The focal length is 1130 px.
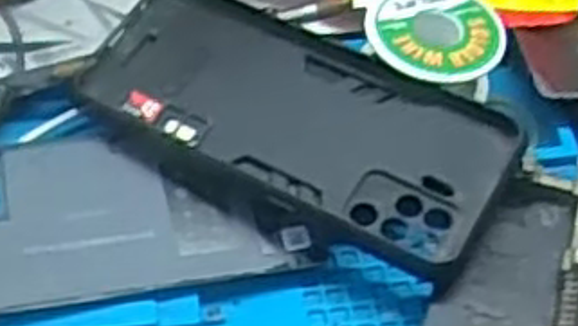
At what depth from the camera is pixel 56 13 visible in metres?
0.512

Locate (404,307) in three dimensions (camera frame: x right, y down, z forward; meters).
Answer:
(0.041, 0.051, 0.408)

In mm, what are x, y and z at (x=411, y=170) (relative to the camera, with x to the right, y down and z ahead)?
(45, 3, 423)

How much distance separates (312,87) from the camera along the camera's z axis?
44.6cm

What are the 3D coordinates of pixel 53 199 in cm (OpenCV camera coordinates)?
(-8.8, 1.3, 41.5)

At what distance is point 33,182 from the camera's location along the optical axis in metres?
0.418

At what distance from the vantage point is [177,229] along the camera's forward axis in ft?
1.352

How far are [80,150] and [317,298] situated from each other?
0.107 meters

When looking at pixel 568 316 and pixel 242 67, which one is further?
pixel 242 67

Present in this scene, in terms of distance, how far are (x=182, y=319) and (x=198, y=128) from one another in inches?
3.06

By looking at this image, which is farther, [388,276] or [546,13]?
[546,13]

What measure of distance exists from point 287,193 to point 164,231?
0.047 meters

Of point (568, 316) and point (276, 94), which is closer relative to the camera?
point (568, 316)

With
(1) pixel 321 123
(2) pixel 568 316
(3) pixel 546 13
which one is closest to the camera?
(2) pixel 568 316

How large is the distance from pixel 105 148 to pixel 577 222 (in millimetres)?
176

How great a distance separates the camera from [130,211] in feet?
1.363

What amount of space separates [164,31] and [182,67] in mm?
22

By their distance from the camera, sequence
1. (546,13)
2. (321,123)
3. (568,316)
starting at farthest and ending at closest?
1. (546,13)
2. (321,123)
3. (568,316)

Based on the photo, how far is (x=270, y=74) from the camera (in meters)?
0.446

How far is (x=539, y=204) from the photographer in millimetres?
426

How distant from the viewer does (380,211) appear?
1.352ft

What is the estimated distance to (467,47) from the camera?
44.6cm

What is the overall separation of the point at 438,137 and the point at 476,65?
3.3 cm
